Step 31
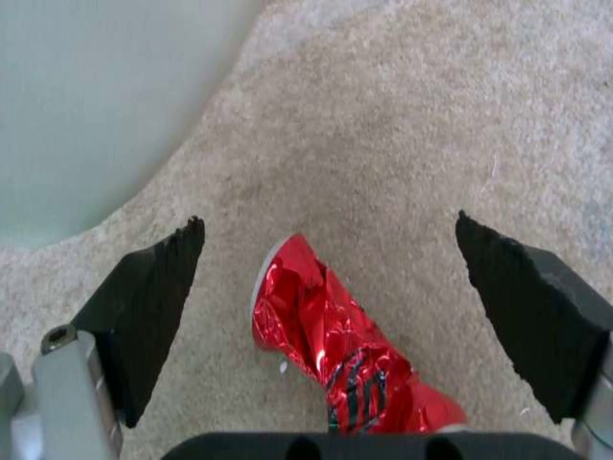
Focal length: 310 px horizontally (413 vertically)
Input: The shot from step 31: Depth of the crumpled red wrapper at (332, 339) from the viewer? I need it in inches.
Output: 6.3
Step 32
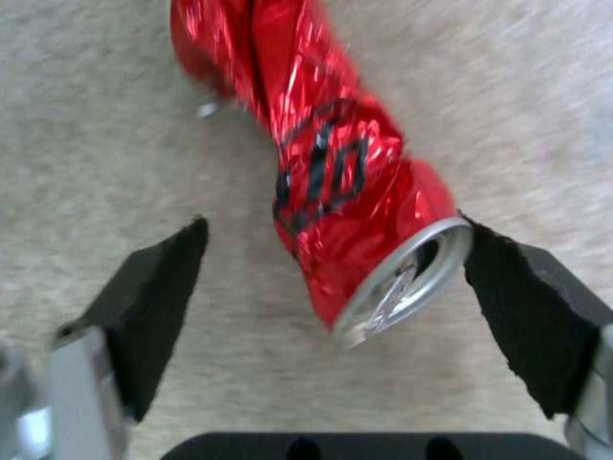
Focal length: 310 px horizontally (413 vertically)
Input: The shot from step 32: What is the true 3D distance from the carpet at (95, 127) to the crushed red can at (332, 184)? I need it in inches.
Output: 4.3
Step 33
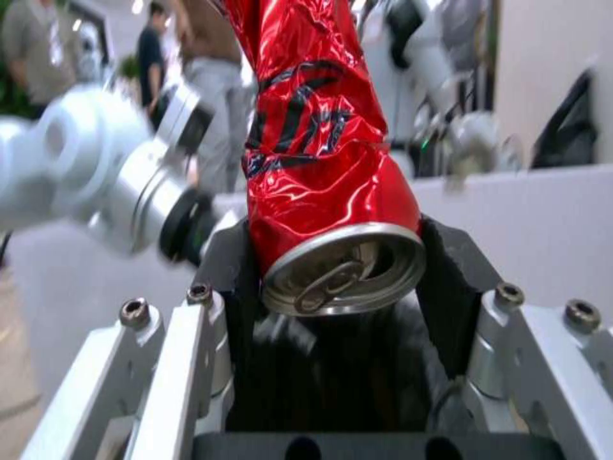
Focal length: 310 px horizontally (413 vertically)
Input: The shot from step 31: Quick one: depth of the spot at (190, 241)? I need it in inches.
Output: 4.5
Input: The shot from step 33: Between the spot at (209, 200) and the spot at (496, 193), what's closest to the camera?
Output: spot at (209, 200)
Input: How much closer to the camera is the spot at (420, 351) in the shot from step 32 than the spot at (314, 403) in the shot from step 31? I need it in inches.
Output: 2.2
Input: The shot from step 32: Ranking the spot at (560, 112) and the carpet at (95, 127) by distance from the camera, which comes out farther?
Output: spot at (560, 112)
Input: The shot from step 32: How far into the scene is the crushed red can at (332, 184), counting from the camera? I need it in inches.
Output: 3.8
